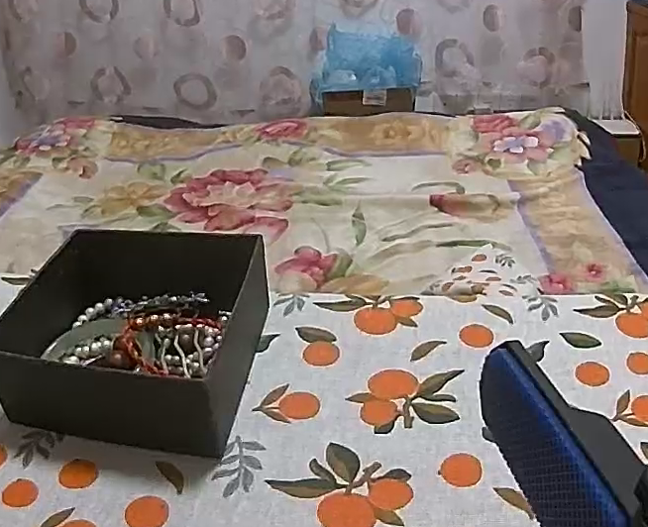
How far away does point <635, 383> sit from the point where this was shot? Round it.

Approx. 32 centimeters.

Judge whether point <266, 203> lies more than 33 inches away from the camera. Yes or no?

Yes.

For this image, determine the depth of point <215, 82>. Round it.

Approx. 213 centimeters.

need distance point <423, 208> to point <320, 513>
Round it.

Approx. 89 centimeters.

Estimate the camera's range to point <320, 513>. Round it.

Approx. 27 centimeters.

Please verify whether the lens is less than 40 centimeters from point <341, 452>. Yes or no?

Yes.

